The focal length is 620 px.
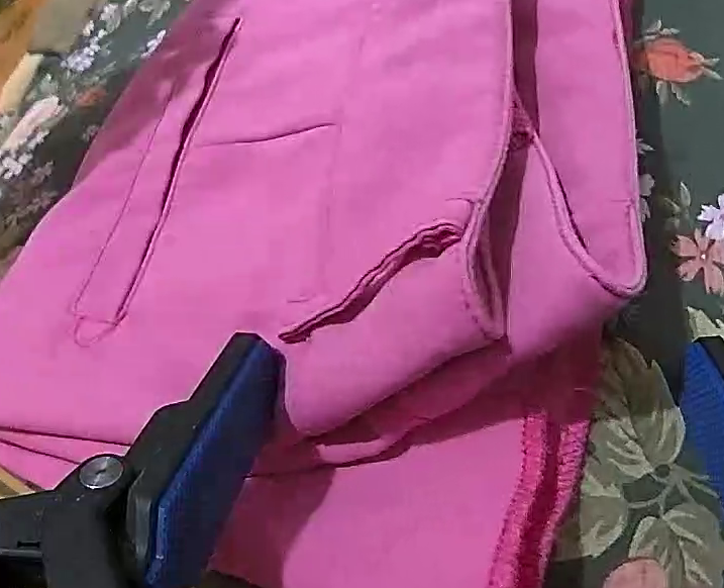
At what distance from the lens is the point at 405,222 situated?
106mm

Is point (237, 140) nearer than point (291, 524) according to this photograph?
No

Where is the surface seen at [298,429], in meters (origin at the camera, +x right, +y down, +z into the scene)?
(-0.012, 0.025, 0.113)

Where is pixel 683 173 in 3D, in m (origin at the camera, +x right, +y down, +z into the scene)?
(0.078, -0.028, 0.136)

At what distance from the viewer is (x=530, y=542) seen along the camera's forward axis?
0.095m

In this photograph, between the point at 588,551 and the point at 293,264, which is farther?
the point at 293,264

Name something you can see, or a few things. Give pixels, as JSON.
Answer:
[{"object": "pink pants", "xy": [333, 147]}]

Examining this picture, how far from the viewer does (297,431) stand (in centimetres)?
11.3

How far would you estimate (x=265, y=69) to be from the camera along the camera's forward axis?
171mm

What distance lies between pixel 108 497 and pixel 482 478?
0.197ft

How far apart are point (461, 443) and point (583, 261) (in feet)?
0.127

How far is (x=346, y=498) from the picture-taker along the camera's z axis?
108mm

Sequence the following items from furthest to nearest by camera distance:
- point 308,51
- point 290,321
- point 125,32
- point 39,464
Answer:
point 125,32, point 308,51, point 39,464, point 290,321

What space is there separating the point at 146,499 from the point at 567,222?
7.5 centimetres

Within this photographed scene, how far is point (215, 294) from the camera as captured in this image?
0.134 metres

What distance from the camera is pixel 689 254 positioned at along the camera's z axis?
0.414 feet

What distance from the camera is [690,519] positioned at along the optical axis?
0.317 ft

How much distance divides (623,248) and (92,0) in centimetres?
66.0
